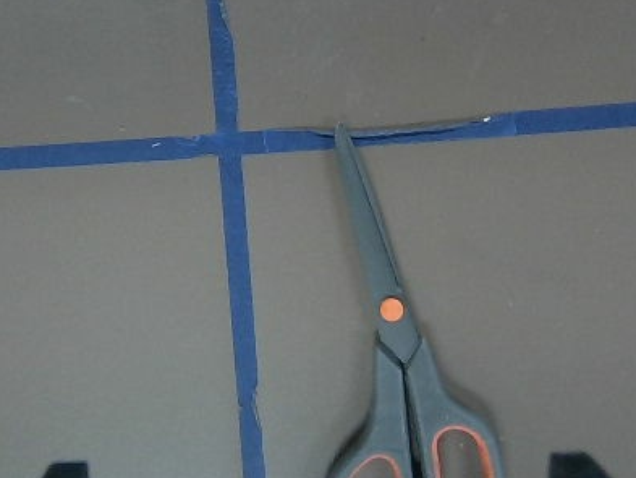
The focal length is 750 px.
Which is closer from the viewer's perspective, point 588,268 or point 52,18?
point 52,18

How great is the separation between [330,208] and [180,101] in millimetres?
78

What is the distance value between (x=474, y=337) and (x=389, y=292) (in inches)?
1.69

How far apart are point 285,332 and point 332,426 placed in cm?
4.8

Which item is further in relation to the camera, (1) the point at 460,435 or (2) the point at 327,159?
(1) the point at 460,435

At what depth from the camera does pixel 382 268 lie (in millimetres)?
322

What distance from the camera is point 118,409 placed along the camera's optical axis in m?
0.338

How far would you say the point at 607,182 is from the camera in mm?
320

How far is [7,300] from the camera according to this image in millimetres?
328

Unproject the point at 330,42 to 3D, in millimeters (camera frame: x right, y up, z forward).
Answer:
(5, 81, 309)

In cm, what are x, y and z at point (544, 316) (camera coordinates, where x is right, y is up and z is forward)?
(9.6, -3.3, 33.1)

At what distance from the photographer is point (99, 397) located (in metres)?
0.337

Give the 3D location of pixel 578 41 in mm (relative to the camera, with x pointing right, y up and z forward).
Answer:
(105, 80, 310)

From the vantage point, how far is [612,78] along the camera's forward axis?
313 mm

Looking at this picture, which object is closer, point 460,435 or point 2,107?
point 2,107

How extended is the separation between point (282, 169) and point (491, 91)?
92mm

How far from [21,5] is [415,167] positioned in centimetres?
18.0

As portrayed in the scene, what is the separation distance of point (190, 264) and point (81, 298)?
5.1 cm

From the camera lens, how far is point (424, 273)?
1.073 feet

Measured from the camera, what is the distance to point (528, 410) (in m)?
0.338

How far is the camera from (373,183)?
1.050 ft
